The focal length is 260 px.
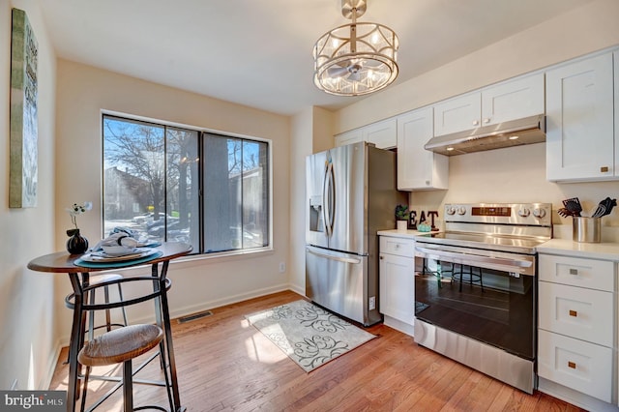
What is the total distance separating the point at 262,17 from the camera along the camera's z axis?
1.86 meters

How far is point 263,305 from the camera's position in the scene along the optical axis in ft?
10.6

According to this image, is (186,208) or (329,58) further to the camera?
(186,208)

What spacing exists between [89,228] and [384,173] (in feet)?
9.64

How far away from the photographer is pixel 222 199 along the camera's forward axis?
331 cm

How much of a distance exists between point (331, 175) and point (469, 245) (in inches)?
59.3

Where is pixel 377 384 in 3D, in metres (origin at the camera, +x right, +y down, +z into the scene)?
(0.48, 1.26, 1.82)

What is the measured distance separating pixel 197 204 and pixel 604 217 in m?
3.73

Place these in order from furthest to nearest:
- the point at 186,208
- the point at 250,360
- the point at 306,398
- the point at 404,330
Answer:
the point at 186,208 → the point at 404,330 → the point at 250,360 → the point at 306,398

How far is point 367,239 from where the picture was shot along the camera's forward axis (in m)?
2.61

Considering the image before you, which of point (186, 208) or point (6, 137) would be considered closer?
point (6, 137)

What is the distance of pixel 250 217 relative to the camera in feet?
11.7

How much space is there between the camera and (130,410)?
113 centimetres

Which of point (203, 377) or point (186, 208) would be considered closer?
point (203, 377)

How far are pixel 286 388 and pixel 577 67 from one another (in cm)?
303

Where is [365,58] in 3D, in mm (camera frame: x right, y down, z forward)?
(308, -817, 1425)

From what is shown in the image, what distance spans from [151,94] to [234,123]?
939 millimetres

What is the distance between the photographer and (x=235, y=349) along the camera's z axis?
2256mm

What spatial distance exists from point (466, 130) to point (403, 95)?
0.83 meters

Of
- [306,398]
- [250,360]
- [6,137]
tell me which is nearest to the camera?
[6,137]

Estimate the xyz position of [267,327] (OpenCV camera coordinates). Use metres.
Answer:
(-0.43, 1.24, 2.62)

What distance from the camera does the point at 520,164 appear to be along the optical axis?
7.41ft

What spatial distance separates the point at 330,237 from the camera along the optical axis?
2920mm
